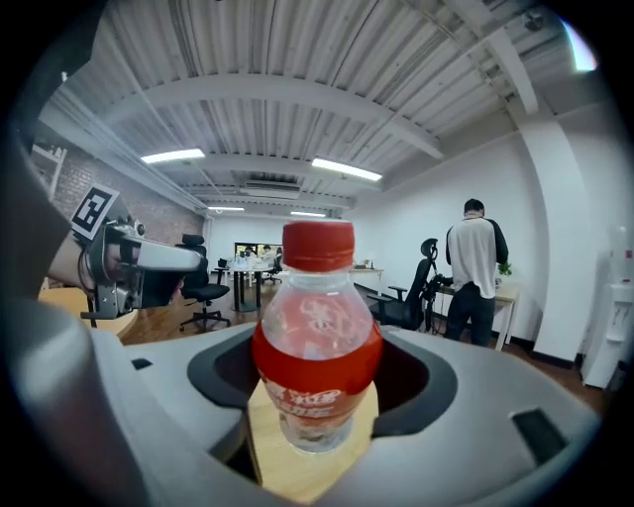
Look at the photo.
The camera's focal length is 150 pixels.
> quick q: the point at 415,230 farther from cam than the point at 346,188? Format: JSON
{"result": false}
> How far away does the point at 259,123 sit from the point where this was shot? (Unit: metres) Format: JSON
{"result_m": 1.76}
> Is the point at 249,142 out past 5 metres from the camera? Format: JSON
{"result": false}
> Taking 4 metres as the threshold, is the point at 207,245 beyond it from the camera? Format: JSON
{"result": true}
> Please tell me the depth of the point at 279,235 as seen from the camera. (Unit: metres) Format: JSON
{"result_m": 5.68}
> Let me know the depth of the point at 419,187. (Unit: metres) Format: JSON
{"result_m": 2.41}
